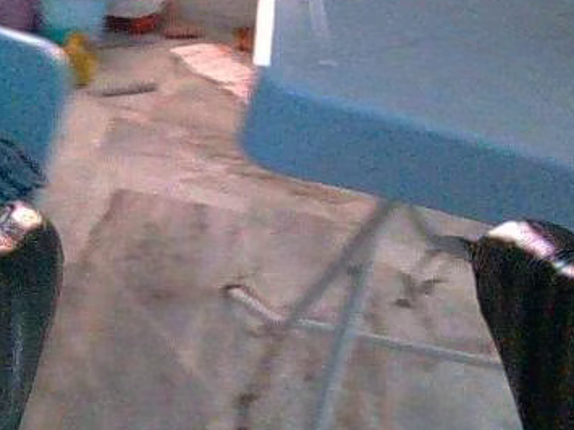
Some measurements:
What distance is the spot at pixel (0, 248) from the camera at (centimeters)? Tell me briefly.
Close to 7.9 centimetres.
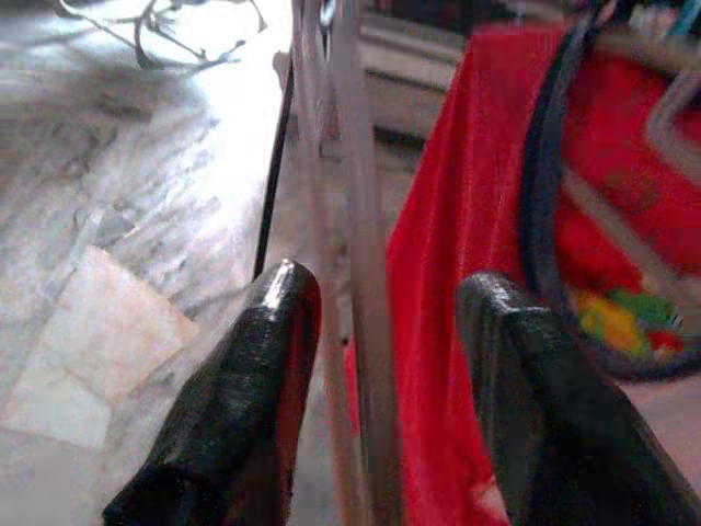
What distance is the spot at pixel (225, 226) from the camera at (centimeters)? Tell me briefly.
Close to 105.9 centimetres.
